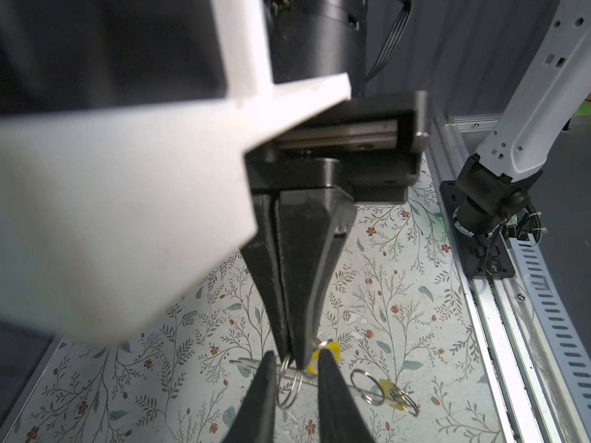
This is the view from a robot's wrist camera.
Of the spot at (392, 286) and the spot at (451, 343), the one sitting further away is the spot at (392, 286).
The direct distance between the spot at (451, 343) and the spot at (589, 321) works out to eight inches.
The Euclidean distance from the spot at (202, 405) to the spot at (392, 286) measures thirteen inches.
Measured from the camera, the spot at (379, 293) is seventeen inches away.
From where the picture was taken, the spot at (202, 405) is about fifteen inches away.
